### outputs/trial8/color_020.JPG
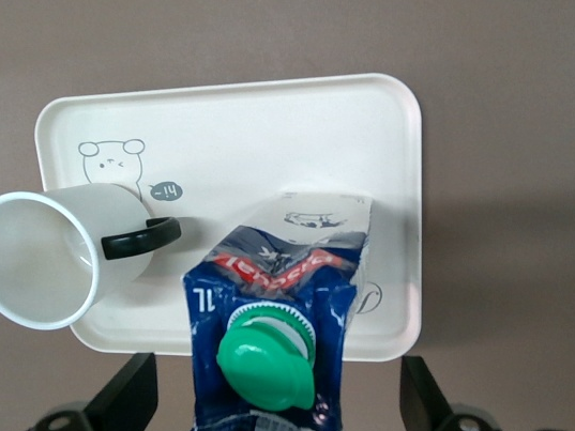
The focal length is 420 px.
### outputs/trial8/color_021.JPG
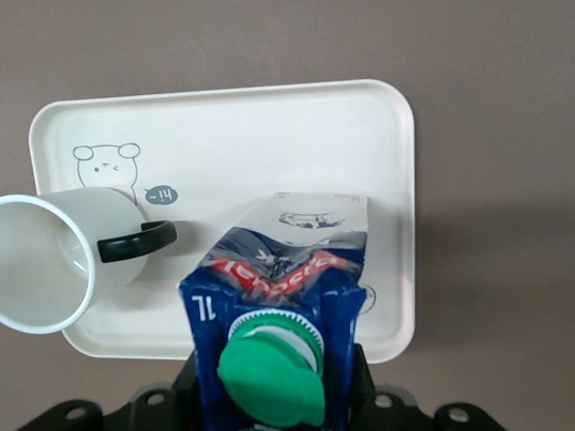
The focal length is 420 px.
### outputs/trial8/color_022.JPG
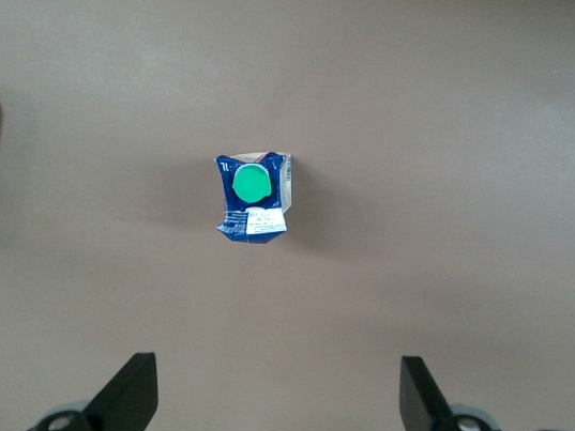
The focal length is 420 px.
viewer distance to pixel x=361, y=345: 58.8 cm
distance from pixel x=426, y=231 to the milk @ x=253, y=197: 29.8 cm
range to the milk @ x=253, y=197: 36.5 cm
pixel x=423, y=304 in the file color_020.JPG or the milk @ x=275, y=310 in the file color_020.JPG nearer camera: the milk @ x=275, y=310 in the file color_020.JPG
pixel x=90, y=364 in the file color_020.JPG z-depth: 39.9 cm
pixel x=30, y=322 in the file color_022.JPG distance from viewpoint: 60.0 cm
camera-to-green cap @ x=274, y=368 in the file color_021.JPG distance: 12.3 cm
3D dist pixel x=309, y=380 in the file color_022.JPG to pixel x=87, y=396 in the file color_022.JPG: 32.5 cm
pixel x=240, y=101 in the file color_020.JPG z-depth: 31.9 cm
